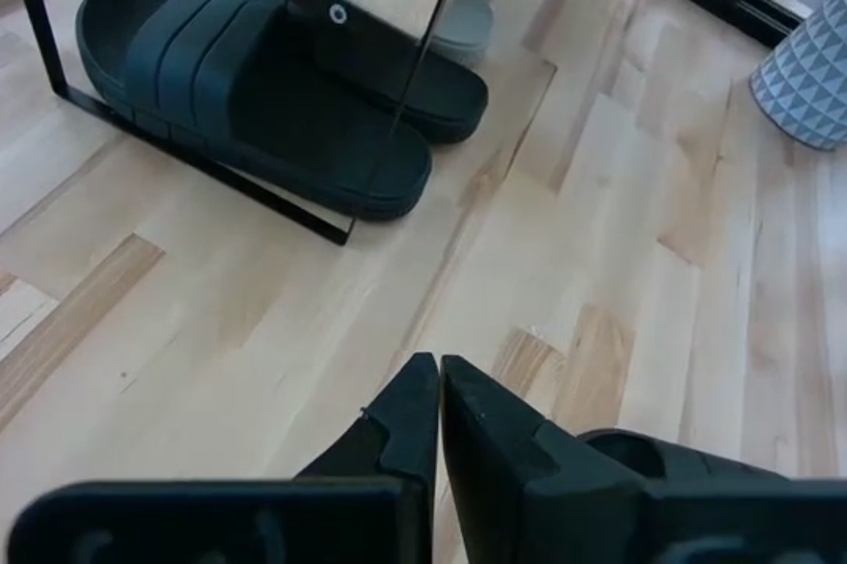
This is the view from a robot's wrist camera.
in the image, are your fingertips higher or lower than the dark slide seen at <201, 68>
Lower

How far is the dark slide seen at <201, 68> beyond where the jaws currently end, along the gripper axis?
Approximately 0.205 m

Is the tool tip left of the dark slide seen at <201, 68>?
Nope

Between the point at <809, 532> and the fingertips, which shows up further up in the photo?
The fingertips

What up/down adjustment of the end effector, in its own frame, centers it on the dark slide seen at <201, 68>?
Up by 0.073 m

